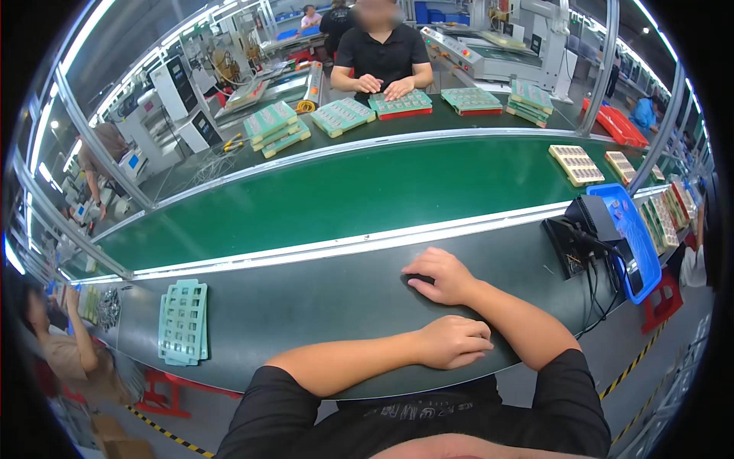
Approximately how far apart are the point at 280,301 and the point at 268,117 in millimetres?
625

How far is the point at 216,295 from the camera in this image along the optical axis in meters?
0.475

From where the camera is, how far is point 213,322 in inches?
17.36

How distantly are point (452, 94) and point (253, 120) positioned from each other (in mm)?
762

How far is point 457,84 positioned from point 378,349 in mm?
1320

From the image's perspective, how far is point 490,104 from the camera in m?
0.674

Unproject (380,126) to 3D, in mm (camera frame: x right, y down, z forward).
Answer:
(63, -362, 741)

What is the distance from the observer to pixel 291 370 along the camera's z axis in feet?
0.989

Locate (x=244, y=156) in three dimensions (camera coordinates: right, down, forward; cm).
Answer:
(-44.4, -28.6, 76.9)

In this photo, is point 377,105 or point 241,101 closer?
point 377,105

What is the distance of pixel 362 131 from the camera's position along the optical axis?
75.1 centimetres

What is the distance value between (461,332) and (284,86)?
4088 millimetres

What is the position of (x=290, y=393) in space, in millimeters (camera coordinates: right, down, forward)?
(-97, 217, 252)

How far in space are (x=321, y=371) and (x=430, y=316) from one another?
8.46 inches

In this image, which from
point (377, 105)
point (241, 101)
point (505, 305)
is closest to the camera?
point (505, 305)

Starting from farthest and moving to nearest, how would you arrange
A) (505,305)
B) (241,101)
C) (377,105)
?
(241,101) → (377,105) → (505,305)

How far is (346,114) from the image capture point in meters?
0.742

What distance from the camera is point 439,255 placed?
39.3cm

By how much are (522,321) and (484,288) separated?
9.3 cm

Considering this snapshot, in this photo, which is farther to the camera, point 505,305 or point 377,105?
point 377,105

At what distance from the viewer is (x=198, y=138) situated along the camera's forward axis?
2.693ft

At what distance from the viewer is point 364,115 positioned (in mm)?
725
